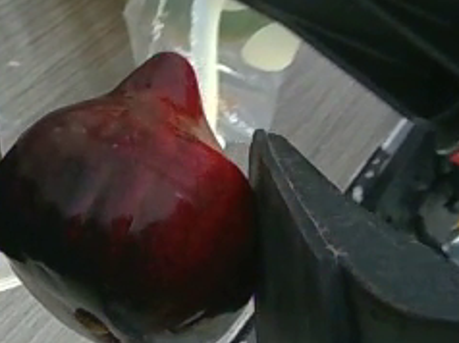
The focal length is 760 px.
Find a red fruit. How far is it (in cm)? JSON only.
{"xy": [122, 211], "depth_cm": 11.9}
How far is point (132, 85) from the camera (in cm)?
15.5
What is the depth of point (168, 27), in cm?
22.8
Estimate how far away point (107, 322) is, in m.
0.123
